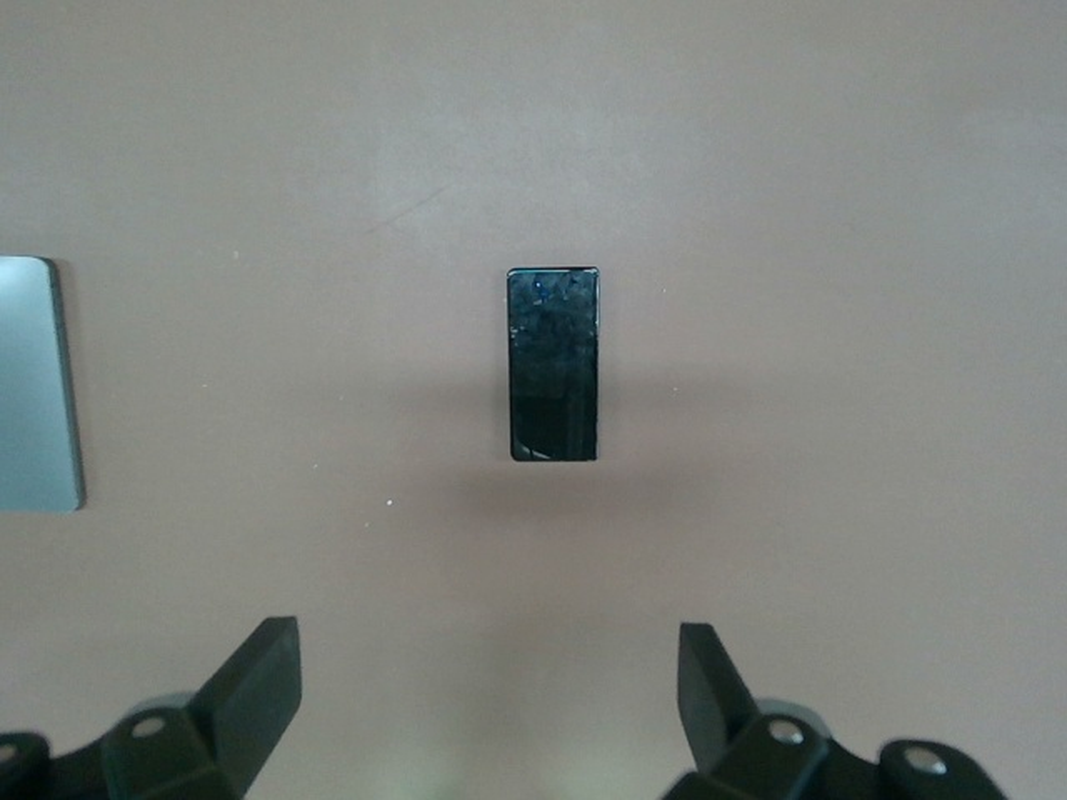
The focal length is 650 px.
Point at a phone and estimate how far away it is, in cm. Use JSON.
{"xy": [551, 365], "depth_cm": 51.6}
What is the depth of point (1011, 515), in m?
0.55
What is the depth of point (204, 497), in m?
0.55
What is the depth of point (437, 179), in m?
0.50
